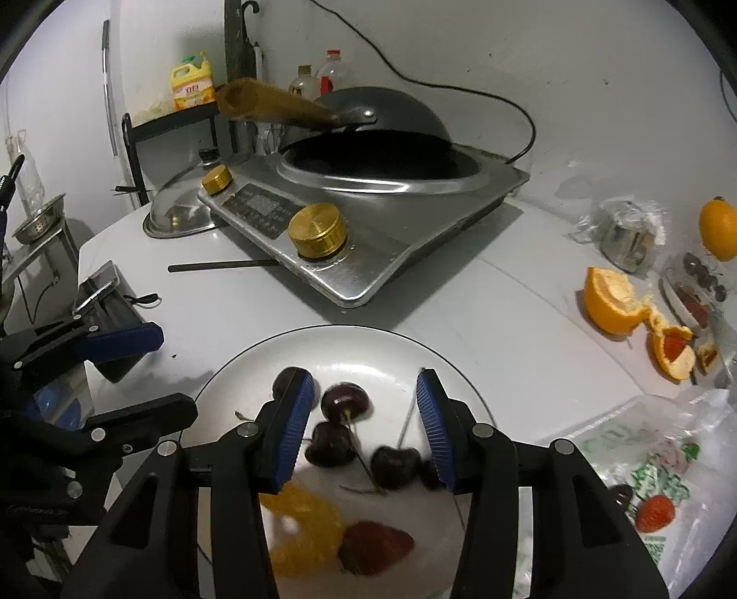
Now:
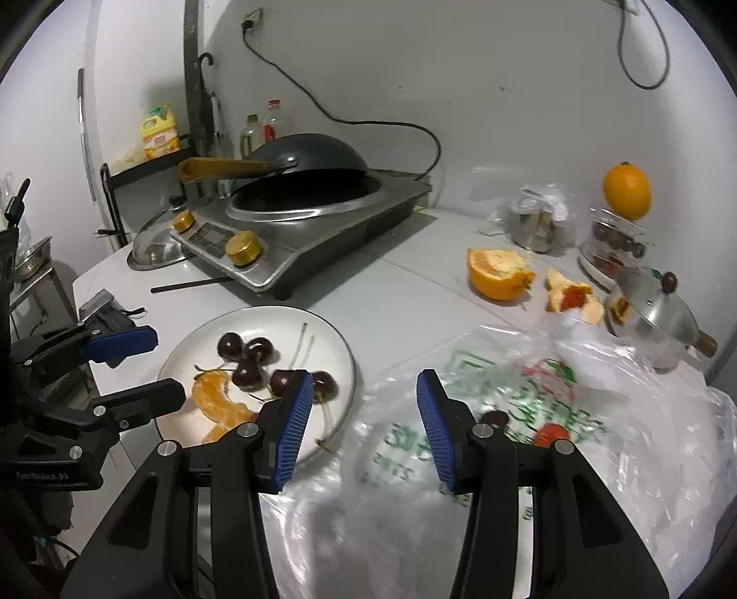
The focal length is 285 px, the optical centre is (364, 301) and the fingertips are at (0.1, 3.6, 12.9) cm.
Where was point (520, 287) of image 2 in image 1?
[637, 324]
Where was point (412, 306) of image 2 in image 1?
[529, 333]
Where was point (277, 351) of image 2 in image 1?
[371, 405]
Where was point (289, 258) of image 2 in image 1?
[394, 260]
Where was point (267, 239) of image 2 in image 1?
[350, 219]
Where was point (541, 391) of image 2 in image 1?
[651, 455]
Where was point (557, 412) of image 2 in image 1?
[659, 478]
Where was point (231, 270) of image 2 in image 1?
[295, 262]
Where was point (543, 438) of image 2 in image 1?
[649, 508]
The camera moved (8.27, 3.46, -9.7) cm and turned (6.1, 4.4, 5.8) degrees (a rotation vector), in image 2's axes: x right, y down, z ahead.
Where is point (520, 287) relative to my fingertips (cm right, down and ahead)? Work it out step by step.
In image 1: (637, 324)
Lens distortion: too large to triangulate
Depth by eye ≈ 30.7 cm
Right of the camera ≈ 18.8 cm
Down from the camera ≈ -1.7 cm
From the fingertips = (right, down, depth) − fingertips = (18.8, -1.7, 30.7) − (0.1, 3.6, 12.9) = (18.7, -5.3, 17.8) cm
Between the fingers? no
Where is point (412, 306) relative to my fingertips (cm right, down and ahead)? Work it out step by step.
In image 1: (529, 333)
Lens distortion: too large to triangulate
Depth by eye ≈ 33.8 cm
Right of the camera = (x − centre x) × depth / focal length = (412 − 364) × 33.8 / 285 = 5.7 cm
Down from the camera = (y − centre y) × depth / focal length = (306 − 301) × 33.8 / 285 = 0.6 cm
From the fingertips = (right, down, depth) − fingertips = (5.7, 0.6, 33.8) − (0.1, 3.6, 12.9) = (5.6, -3.0, 20.9) cm
Between the fingers? no
